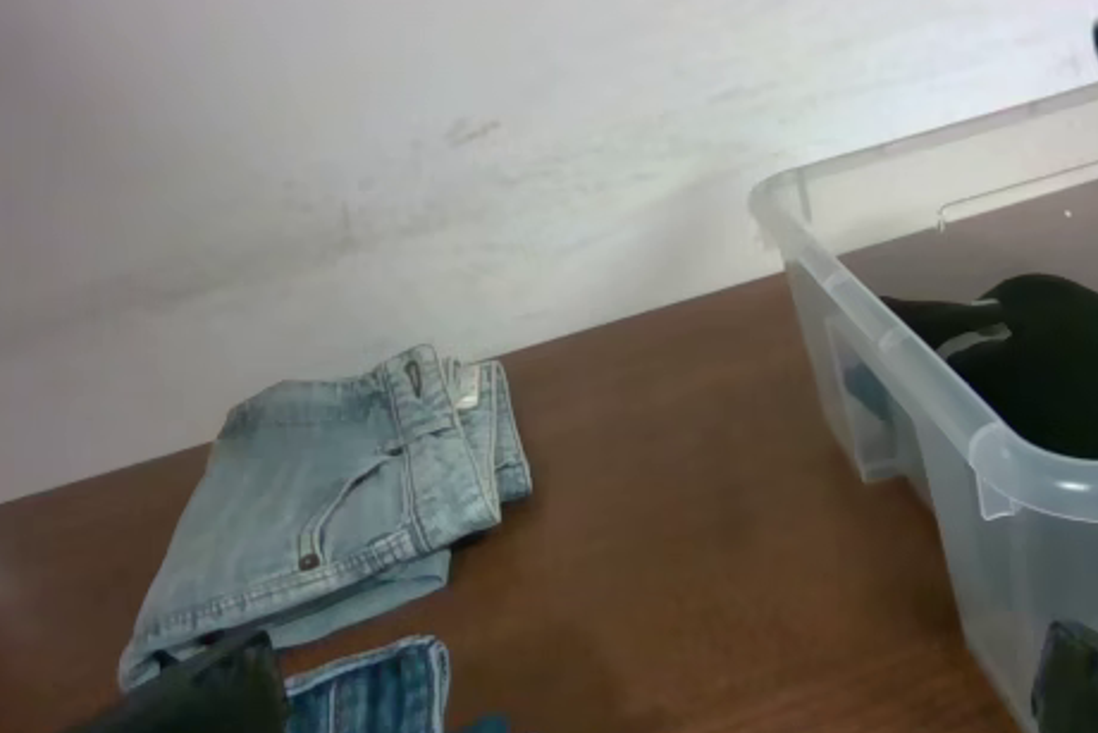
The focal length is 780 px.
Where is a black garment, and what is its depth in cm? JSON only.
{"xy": [1080, 376], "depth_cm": 30.6}
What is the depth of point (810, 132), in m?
0.590
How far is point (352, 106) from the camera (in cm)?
54.0
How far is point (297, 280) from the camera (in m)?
0.588
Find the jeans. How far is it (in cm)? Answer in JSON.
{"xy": [368, 466], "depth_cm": 47.1}
